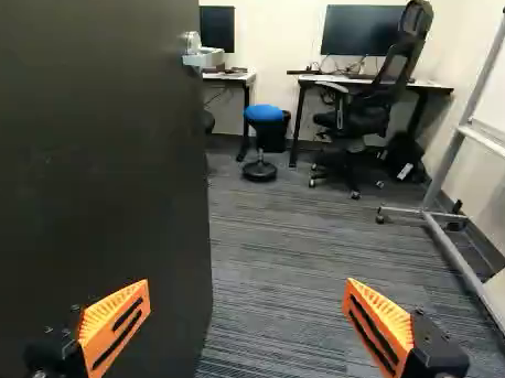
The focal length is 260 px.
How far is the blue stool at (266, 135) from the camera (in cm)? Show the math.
Actual span ≈ 60.7 cm
Endpoints: (266, 181), (267, 105)
Apparent span = sqrt((267 - 266)^2 + (181 - 105)^2) = 76 px
Distance from the camera = focal length * actual span / apparent span = 260 * 60.7 / 76 = 207.7 cm
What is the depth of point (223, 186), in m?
2.264
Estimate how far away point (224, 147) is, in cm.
309.0
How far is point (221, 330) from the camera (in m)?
1.148
